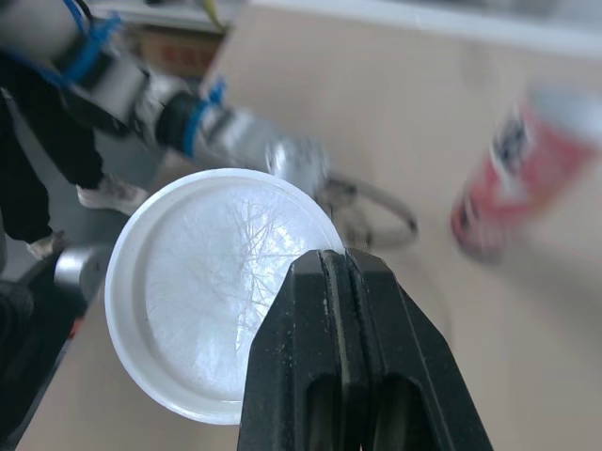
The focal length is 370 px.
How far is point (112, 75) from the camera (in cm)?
31.1
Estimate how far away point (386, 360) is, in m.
0.058
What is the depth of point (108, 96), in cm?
31.1
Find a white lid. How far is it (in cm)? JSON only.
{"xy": [201, 257], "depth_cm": 11.3}
